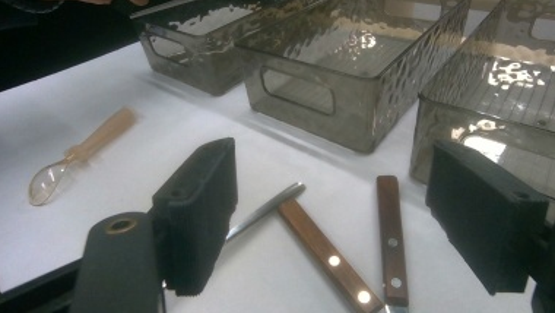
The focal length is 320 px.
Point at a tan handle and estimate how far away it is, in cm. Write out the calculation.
Pixel: (121, 119)
Endpoints: (73, 159), (131, 112)
Size in pixels = sqrt((131 - 73)^2 + (159 - 112)^2) = 75 px
Real size ≈ 7.4 cm
Distance from the camera = focal length * real size / size in pixels = 320 * 7.4 / 75 = 31.6 cm
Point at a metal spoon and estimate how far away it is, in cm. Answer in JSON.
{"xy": [47, 179], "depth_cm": 29.2}
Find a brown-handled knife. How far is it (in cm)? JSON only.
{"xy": [389, 196], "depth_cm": 23.1}
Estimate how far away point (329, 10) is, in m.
0.419
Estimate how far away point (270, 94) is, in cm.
31.4
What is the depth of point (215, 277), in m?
0.205
